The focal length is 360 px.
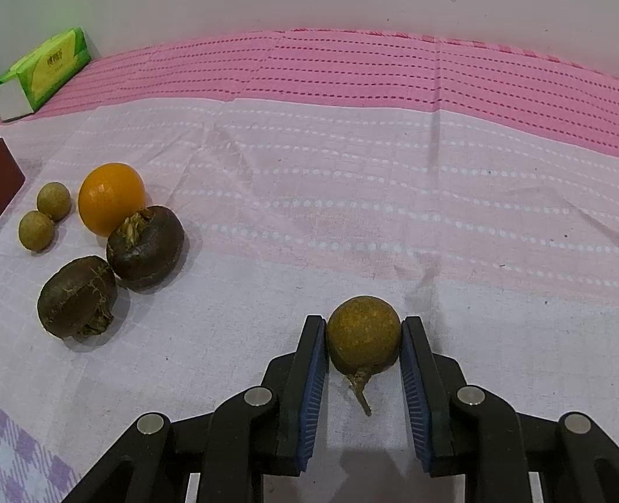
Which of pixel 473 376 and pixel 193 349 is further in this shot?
pixel 193 349

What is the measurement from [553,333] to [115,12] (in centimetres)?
53.0

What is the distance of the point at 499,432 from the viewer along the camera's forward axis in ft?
0.199

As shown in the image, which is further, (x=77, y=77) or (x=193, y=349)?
(x=77, y=77)

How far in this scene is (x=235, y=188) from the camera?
0.598 feet

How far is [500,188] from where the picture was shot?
163 mm

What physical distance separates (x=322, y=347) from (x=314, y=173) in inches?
3.93

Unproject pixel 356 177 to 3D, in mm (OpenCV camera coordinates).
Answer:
(23, -37, 177)

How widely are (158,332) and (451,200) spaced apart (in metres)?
0.144

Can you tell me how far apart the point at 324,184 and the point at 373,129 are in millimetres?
55

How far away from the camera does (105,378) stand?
125mm

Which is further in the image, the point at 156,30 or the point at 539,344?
the point at 156,30

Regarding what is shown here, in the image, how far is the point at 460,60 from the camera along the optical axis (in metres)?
0.254

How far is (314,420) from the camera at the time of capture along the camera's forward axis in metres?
0.089

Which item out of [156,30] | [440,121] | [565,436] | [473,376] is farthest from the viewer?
[156,30]

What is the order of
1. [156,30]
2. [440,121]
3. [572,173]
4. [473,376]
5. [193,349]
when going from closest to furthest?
[473,376] → [193,349] → [572,173] → [440,121] → [156,30]

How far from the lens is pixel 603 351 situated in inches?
4.08

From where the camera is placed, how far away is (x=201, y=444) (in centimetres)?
7.2

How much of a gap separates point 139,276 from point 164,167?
0.088 m

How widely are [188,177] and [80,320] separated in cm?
10.3

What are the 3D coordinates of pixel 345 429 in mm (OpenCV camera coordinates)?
(10, 58, 107)

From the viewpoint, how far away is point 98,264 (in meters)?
0.131

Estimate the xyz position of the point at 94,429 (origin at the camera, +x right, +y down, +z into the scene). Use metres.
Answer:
(-0.088, 0.070, 0.112)
